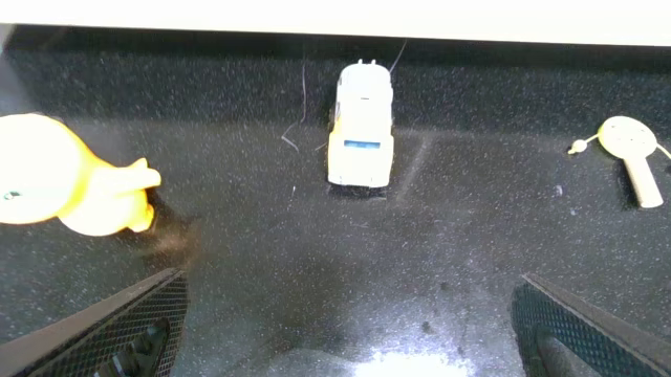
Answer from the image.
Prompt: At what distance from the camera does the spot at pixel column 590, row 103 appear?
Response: That's 392 mm.

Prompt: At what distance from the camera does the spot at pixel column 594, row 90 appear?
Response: That's 401 mm.

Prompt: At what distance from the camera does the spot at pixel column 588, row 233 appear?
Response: That's 323 mm.

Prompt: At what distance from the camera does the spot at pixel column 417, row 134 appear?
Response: That's 362 mm.

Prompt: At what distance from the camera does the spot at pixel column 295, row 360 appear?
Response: That's 267 mm.

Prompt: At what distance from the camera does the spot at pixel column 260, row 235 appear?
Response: That's 309 mm.

